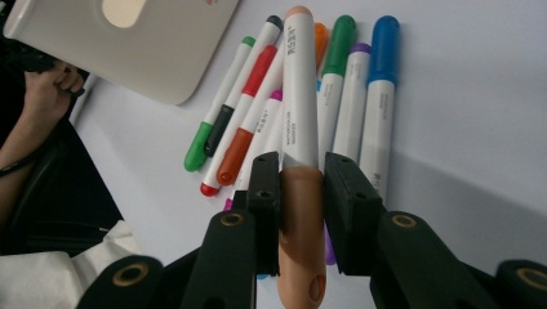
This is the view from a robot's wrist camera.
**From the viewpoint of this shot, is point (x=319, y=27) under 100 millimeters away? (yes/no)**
No

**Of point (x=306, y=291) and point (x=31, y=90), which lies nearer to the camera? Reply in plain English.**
I'd say point (x=306, y=291).

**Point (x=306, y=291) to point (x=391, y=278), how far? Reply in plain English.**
I'd say 29 millimeters.

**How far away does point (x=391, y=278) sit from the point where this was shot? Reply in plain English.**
63 millimeters, roughly.

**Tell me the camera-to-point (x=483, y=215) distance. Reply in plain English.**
I'd estimate 128 millimeters.

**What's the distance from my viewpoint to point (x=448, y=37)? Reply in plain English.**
Depth: 159 millimeters.

